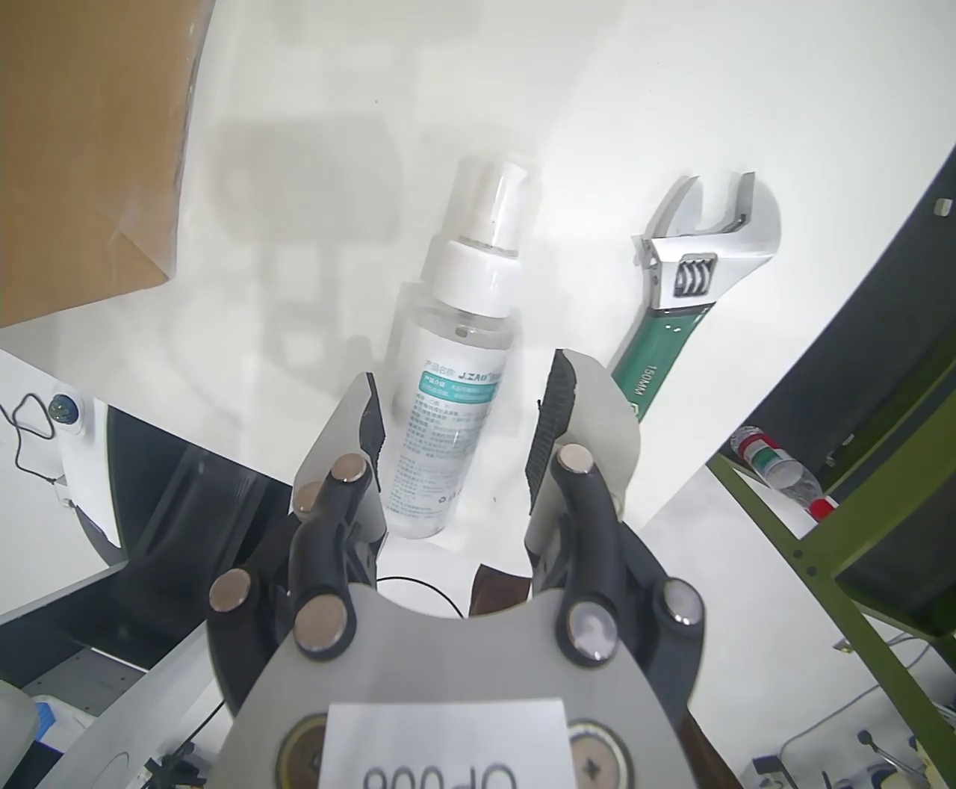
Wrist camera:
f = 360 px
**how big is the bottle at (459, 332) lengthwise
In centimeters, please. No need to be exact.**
14 centimeters

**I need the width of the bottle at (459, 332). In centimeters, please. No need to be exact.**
4 centimeters

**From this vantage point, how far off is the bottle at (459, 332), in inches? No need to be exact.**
5 inches

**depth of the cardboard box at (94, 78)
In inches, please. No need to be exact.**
3 inches

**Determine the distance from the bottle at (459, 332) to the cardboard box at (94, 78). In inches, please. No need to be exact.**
5 inches

